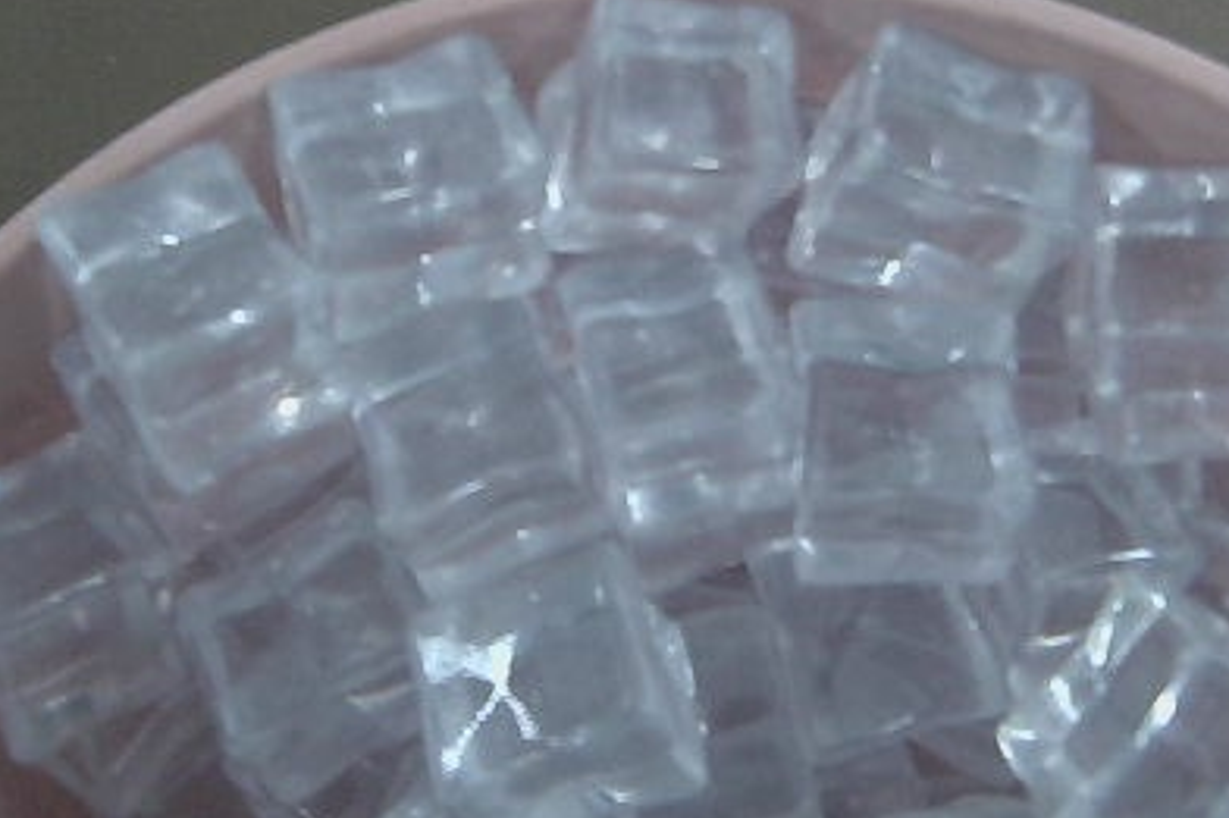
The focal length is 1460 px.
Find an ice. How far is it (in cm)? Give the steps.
Pixel: (672, 133)
Endpoints: (540, 123), (794, 116)
Size in the image = √((794 − 540)² + (123 − 116)²) = 254 px
Real size ≈ 2.6 cm
Distance from the camera = focal length × real size ÷ size in the image = 1460 × 2.6 ÷ 254 = 14.9 cm
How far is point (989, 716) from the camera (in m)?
0.158
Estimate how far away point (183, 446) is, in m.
0.149
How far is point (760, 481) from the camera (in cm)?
15.1
